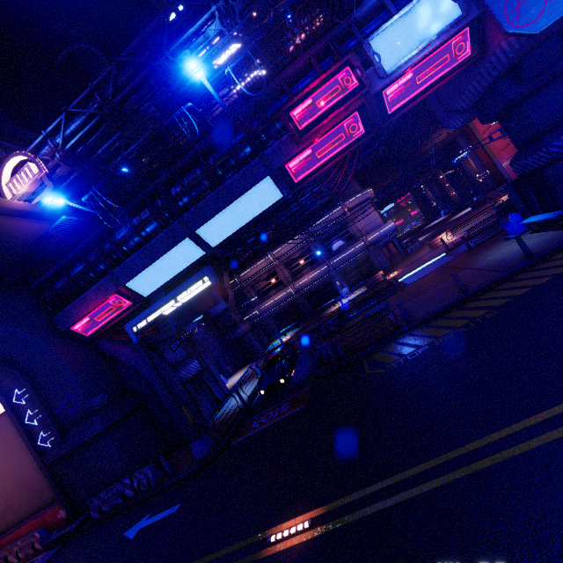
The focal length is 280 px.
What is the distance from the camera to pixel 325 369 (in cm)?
1438

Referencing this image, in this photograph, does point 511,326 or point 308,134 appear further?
point 308,134

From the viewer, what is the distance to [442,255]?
2308 centimetres

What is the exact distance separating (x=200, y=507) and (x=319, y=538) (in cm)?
582

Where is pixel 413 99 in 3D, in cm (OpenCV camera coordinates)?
(579, -799, 1238)

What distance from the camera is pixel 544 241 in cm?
1273

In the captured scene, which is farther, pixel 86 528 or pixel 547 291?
pixel 86 528

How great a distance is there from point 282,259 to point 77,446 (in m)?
24.4

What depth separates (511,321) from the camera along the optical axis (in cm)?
884

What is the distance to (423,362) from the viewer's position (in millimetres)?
9680

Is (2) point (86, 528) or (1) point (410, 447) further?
(2) point (86, 528)

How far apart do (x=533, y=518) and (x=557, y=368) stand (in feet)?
11.8

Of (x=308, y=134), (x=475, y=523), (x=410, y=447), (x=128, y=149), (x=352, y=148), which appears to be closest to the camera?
(x=475, y=523)

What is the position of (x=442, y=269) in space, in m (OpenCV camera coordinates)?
(10.64, -0.78, 18.55)

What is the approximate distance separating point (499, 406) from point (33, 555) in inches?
900

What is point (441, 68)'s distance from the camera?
11812 mm

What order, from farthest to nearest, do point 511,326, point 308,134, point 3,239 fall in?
point 3,239, point 308,134, point 511,326

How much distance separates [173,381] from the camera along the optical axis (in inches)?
688

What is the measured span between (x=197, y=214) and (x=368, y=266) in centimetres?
2353

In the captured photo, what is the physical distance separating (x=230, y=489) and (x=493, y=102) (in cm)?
2071

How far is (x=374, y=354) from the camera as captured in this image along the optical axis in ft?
42.1

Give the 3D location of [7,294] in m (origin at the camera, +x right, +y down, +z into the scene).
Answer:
(-14.51, 0.68, 14.91)

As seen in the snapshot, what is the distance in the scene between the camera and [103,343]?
17422mm
